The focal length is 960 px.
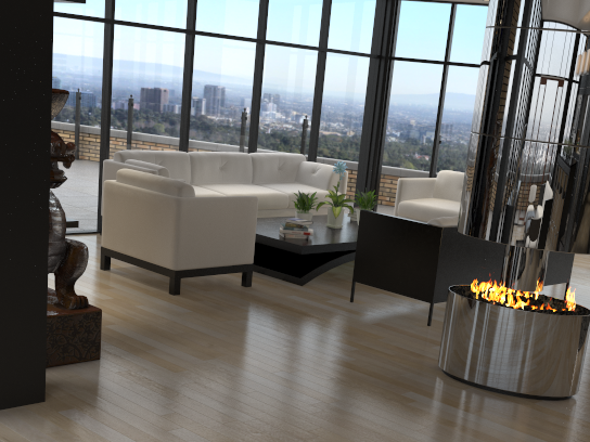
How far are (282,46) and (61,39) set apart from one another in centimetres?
282

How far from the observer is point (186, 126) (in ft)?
33.7

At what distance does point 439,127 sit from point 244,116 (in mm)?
2670

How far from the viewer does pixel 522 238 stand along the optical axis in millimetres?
5481

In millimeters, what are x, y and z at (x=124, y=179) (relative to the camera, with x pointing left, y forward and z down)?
(1369, 7819, -325)

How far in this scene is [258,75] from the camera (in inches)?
429

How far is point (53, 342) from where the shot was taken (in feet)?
17.5

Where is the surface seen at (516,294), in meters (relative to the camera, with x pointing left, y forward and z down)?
(-1.30, 5.60, 0.43)

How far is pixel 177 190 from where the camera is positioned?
7.35 meters

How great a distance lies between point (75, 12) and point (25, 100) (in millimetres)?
4995

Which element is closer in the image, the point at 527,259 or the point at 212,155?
the point at 527,259

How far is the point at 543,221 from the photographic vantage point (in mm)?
5427

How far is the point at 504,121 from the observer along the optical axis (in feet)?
18.1

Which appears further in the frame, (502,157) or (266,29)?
(266,29)

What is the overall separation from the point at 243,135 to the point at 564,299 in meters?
5.90

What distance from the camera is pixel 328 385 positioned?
18.0 ft

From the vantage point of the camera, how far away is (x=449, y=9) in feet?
39.3

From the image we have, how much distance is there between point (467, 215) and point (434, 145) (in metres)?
6.50

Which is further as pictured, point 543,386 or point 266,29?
point 266,29

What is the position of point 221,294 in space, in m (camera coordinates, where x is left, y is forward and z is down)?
(0.58, 7.55, 0.58)

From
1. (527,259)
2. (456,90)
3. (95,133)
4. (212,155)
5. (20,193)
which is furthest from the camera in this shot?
(456,90)

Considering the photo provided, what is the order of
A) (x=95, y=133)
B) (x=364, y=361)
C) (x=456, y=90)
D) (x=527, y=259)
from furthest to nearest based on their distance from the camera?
(x=456, y=90) > (x=95, y=133) > (x=364, y=361) > (x=527, y=259)

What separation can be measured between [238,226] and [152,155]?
229 centimetres
